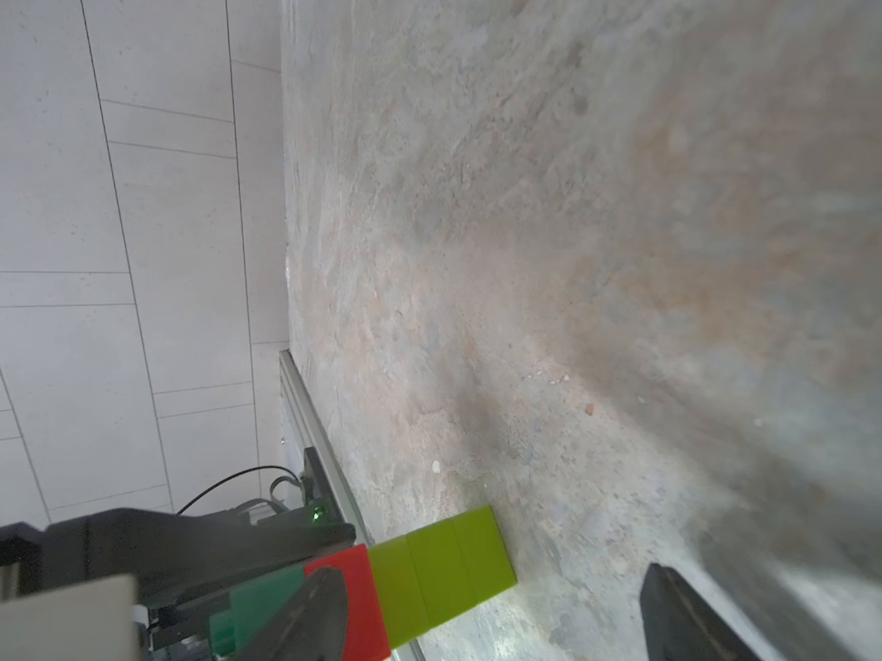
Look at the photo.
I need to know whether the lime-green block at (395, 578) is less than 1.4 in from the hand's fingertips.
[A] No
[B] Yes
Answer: [A]
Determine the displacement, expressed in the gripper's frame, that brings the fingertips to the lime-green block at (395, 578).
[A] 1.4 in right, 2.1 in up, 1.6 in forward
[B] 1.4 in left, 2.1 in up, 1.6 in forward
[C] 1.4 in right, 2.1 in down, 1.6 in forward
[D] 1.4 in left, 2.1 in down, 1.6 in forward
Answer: [D]
